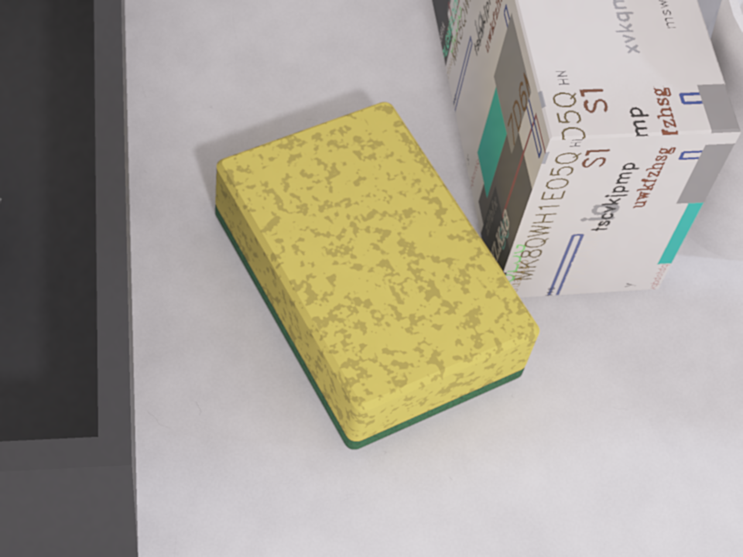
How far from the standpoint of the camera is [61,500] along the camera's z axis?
1.382 feet

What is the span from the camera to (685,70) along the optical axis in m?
0.476

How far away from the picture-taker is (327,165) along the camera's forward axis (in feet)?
1.708

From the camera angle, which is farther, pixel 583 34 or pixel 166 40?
pixel 166 40

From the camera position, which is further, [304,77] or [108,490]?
[304,77]

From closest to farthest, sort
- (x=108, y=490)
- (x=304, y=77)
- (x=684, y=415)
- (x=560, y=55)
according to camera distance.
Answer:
(x=108, y=490) < (x=560, y=55) < (x=684, y=415) < (x=304, y=77)

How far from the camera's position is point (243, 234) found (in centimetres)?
51.7

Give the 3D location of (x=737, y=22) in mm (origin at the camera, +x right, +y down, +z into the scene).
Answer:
(118, -82, 470)

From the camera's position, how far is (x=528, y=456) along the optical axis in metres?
0.505

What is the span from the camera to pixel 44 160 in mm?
544

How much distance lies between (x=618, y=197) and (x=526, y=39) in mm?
61

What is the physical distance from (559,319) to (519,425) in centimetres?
4.7

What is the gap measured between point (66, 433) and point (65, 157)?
114 millimetres

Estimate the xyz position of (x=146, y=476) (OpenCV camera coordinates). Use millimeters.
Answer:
(-74, 66, 485)

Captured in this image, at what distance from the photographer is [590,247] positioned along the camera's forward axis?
1.686 ft

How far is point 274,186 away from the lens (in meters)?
0.513

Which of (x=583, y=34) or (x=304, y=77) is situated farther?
(x=304, y=77)

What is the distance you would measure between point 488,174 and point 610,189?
2.43 inches

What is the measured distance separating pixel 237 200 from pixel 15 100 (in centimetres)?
10.8

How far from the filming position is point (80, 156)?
54.7 centimetres

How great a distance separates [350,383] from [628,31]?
5.80 inches

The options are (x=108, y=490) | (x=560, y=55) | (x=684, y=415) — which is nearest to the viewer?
(x=108, y=490)

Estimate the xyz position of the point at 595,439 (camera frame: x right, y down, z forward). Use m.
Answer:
(0.078, 0.056, 0.511)
